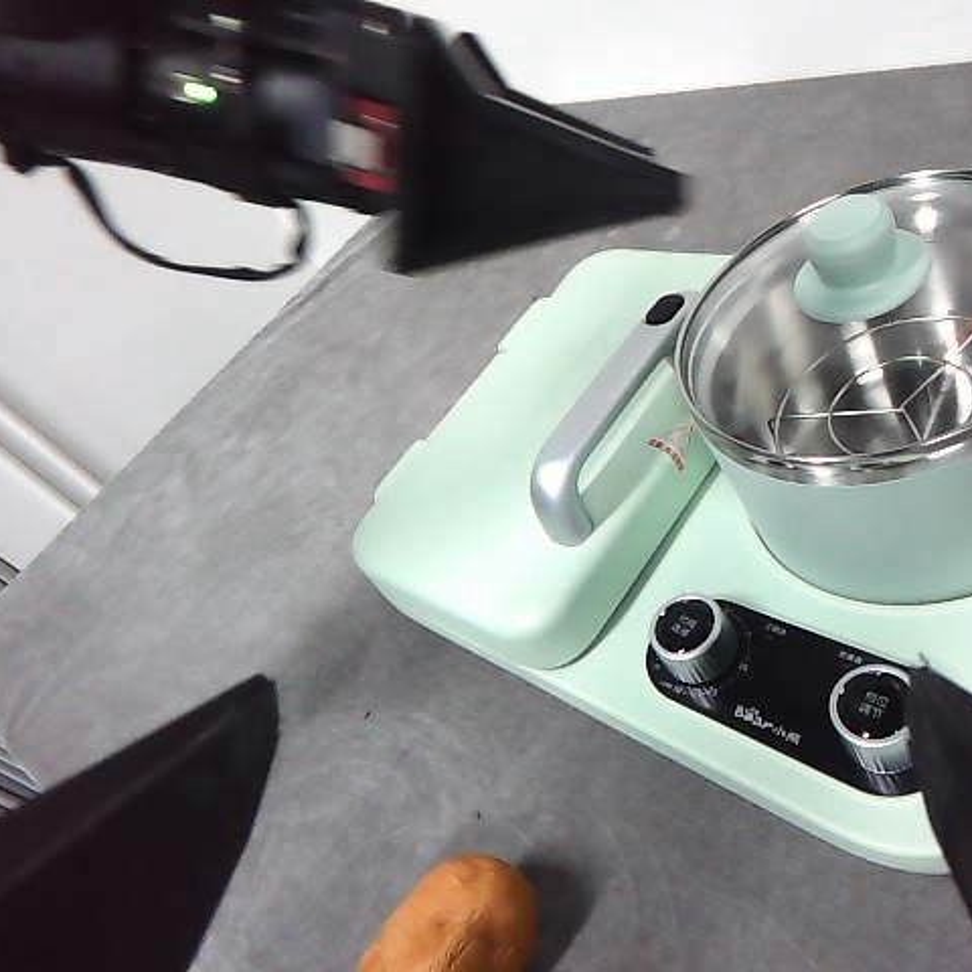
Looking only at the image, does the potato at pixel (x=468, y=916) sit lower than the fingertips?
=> Yes.
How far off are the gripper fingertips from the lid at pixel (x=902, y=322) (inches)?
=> Approximately 10.3 inches.
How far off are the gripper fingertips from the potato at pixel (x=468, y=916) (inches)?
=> Approximately 11.4 inches.
